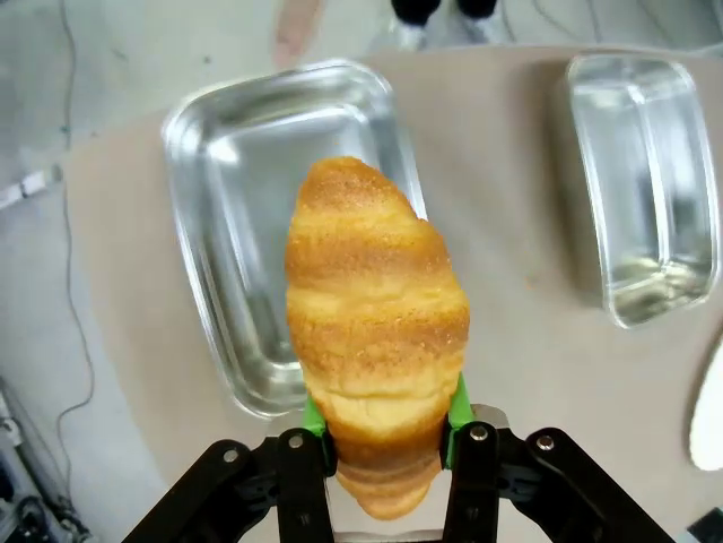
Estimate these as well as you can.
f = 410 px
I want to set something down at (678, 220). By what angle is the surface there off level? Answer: 78°
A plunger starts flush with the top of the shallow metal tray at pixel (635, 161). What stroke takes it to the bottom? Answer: 2in
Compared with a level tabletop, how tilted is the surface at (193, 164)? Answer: 81°
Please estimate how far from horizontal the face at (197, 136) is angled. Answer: 82°
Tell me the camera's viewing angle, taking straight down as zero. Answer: 9°
